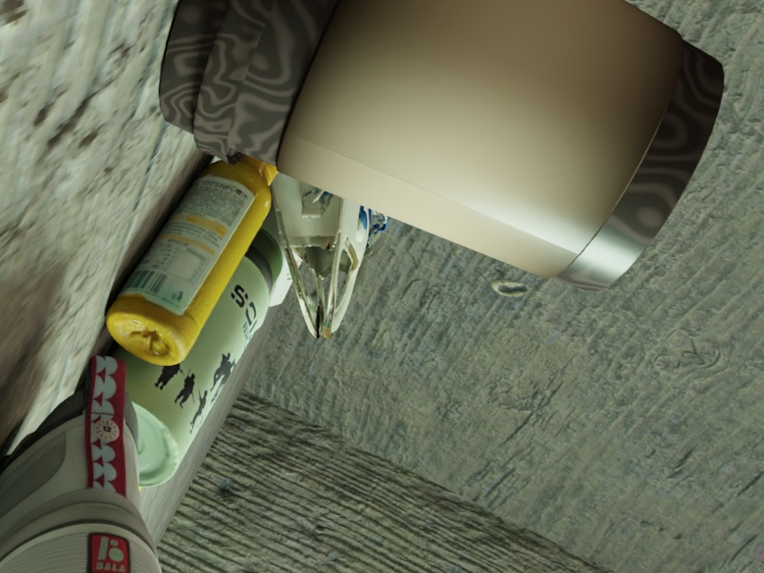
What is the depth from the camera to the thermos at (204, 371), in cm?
64.8
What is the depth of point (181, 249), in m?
0.552
